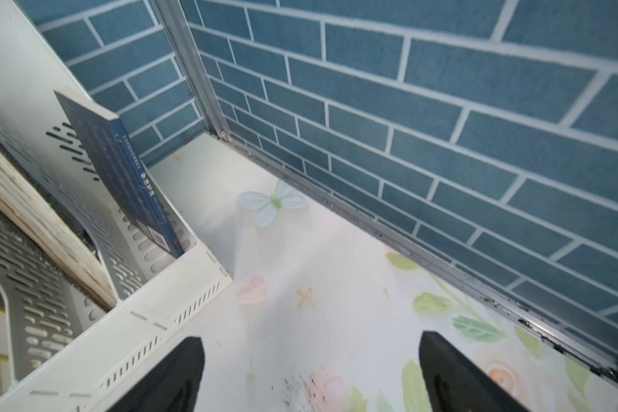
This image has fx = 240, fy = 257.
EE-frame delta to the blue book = 20.0 cm to the left, 5.0 cm up and 17.3 cm forward
